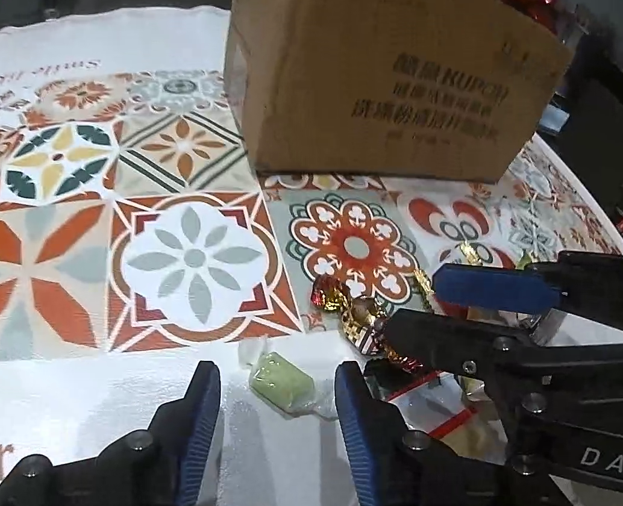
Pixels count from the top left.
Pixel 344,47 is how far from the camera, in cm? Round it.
Approx. 17cm

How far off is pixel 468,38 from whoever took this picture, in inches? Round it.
Approx. 7in

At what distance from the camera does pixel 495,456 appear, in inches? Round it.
Approx. 5in

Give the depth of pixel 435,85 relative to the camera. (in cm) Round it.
Approx. 21cm

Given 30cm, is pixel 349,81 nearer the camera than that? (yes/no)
Yes

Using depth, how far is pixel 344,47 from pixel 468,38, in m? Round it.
Approx. 0.08m

